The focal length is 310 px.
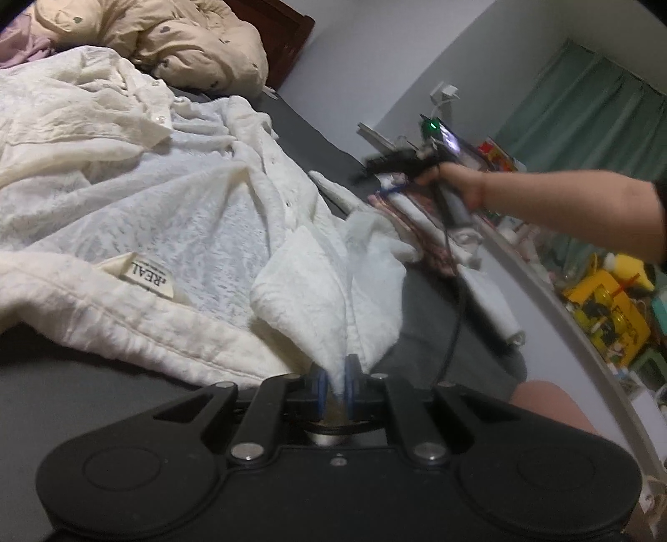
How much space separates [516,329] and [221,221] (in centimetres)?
53.6

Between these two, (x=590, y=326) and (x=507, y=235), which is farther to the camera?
(x=507, y=235)

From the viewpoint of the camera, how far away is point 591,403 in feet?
1.707

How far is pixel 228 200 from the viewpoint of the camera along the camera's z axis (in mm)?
270

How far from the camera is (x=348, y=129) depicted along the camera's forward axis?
1.236 metres

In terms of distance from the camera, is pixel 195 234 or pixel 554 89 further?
pixel 554 89

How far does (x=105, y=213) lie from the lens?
5.54 inches

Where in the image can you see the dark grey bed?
(62,387)

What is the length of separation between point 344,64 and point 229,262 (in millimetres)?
1631

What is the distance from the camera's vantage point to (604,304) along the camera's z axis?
0.555 m

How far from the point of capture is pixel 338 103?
1.313m

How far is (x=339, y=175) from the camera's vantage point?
74.9 centimetres

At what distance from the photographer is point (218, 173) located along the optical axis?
254 millimetres

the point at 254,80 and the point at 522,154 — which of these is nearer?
the point at 254,80

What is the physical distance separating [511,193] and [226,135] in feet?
1.399

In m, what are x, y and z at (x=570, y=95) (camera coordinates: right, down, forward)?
(1.198, -0.993, 1.035)

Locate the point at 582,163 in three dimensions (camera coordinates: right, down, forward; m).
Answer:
(1.145, -0.583, 1.040)

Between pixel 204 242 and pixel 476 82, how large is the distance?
1.462 meters

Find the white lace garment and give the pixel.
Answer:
(166, 217)
